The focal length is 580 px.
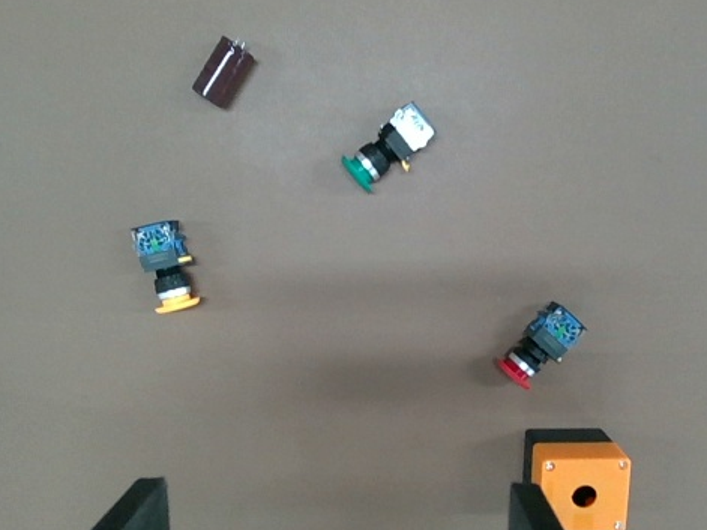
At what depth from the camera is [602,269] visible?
1.706 ft

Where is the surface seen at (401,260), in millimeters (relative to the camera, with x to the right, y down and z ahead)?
(44, -4, 528)

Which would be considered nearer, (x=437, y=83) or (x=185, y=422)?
(x=437, y=83)

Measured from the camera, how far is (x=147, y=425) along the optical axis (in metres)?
0.564

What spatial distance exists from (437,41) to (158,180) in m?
0.274

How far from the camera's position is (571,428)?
0.543 meters

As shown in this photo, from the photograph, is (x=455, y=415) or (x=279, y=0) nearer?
(x=279, y=0)

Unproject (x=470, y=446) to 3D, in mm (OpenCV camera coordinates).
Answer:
(113, 176, 551)

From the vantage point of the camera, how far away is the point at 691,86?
493mm

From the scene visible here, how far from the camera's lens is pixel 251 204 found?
1.732ft

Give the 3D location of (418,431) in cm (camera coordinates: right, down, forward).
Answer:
(6.2, 16.0, 55.2)

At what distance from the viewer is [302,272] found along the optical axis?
534 millimetres

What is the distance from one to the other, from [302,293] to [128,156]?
19.6 cm

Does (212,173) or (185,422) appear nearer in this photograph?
(212,173)

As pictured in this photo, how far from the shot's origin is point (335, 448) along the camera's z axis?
0.558 m

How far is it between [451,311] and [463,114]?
176 millimetres

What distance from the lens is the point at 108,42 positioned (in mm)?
512

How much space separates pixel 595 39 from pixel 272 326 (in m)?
0.381

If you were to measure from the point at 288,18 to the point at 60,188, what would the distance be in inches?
9.96

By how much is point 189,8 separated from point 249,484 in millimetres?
439

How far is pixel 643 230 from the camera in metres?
0.513
